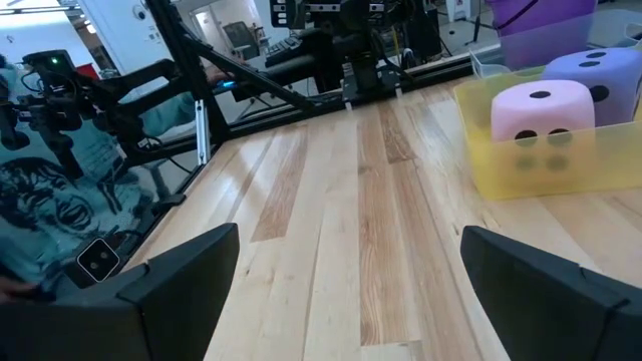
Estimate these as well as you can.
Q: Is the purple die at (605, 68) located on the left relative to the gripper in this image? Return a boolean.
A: false
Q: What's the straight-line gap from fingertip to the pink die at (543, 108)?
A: 26.6cm.
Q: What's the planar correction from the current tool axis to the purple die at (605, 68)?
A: You'd move 26.1cm right and 4.7cm up.
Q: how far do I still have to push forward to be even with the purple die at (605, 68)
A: 23.4cm more.
